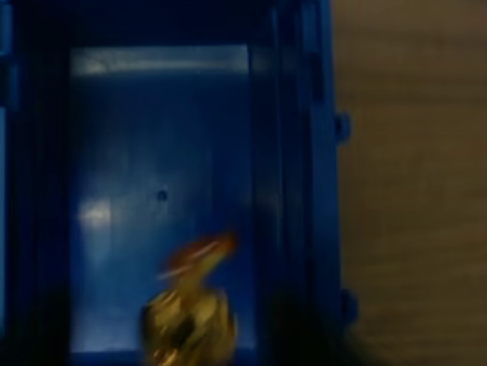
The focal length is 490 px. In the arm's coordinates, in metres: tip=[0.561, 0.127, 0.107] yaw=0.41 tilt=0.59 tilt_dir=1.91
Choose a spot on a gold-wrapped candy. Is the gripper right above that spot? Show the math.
Gold-wrapped candy: pixel (188, 314)
Spot straight below the gripper: (166, 227)
Gap right in the image ≈ 0.008 m
Gap up in the image ≈ -0.026 m
Image right, in the arm's axes = (cos(yaw), sin(yaw)) = (cos(0.41), sin(0.41)) = (0.917, 0.399)
Image up, in the arm's axes = (-sin(yaw), cos(yaw)) = (-0.399, 0.917)
Move = gap right × image right + gap up × image up = 0.008 × (0.917, 0.399) + (-0.026) × (-0.399, 0.917) = (0.018, -0.021) m
Target = tip + move = (0.561, 0.127) + (0.018, -0.021) = (0.579, 0.106) m
Distance to move = √(0.018² + (-0.021)²) = 0.028 m
Lined up (within 0.02 m)? 0.028 ≥ 0.02, so no
